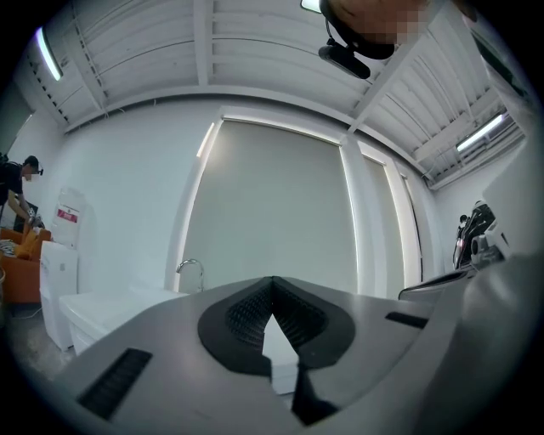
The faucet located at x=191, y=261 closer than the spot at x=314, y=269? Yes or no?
yes
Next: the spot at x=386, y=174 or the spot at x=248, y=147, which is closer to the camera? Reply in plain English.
Measured from the camera, the closer of the spot at x=386, y=174 and the spot at x=248, y=147 is the spot at x=248, y=147.
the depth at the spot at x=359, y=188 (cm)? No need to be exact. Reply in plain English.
The z-distance from the camera to the spot at x=359, y=188 is 123cm.
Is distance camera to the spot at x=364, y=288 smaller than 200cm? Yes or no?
yes
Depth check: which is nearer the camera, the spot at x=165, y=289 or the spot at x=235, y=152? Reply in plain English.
Between the spot at x=165, y=289 and the spot at x=235, y=152, the lens is nearest to the spot at x=165, y=289.
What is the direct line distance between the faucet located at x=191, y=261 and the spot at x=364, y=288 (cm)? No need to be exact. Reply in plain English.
The 3D distance between the faucet located at x=191, y=261 and the spot at x=364, y=288 comes to 142cm.
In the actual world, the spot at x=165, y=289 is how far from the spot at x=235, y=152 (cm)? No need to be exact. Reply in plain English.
Measured in 3D, the distance from the spot at x=165, y=289 to the spot at x=235, y=152 is 122cm.
